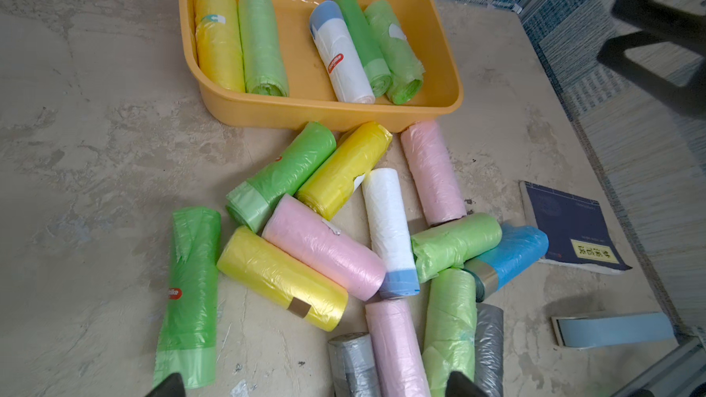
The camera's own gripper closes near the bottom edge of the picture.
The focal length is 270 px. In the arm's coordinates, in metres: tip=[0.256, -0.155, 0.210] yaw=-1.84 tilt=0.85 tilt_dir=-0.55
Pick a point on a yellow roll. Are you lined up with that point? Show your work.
Yellow roll: at (282, 278)
Going straight down, the gripper lands at: (260, 350)
Error right in the picture: about 0.011 m
Error up in the picture: about 0.060 m
Picture right, in the arm's axes = (cos(yaw), sin(yaw)) = (cos(-1.84), sin(-1.84)) = (-0.266, -0.964)
Picture up, in the arm's axes = (-sin(yaw), cos(yaw)) = (0.964, -0.266)
Move = error right * picture right + error up * picture up = 0.011 * (-0.266, -0.964) + 0.060 * (0.964, -0.266) = (0.055, -0.027) m
Goal = tip + move = (0.256, -0.155) + (0.055, -0.027) = (0.311, -0.182) m
Length of the move = sqrt(0.055^2 + (-0.027)^2) = 0.061 m
Lined up (within 0.02 m)? 0.061 >= 0.02, so no
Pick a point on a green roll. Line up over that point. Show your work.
Green roll: at (191, 289)
Going straight down, the gripper lands at: (260, 350)
Error right in the picture: about -0.065 m
Error up in the picture: about 0.048 m
Picture right, in the arm's axes = (cos(yaw), sin(yaw)) = (cos(-1.84), sin(-1.84)) = (-0.266, -0.964)
Picture up, in the arm's axes = (-sin(yaw), cos(yaw)) = (0.964, -0.266)
Move = error right * picture right + error up * picture up = -0.065 * (-0.266, -0.964) + 0.048 * (0.964, -0.266) = (0.064, 0.050) m
Goal = tip + move = (0.256, -0.155) + (0.064, 0.050) = (0.320, -0.105) m
Length of the move = sqrt(0.064^2 + 0.050^2) = 0.081 m
Lined up before moving (within 0.02 m)? 0.081 >= 0.02, so no
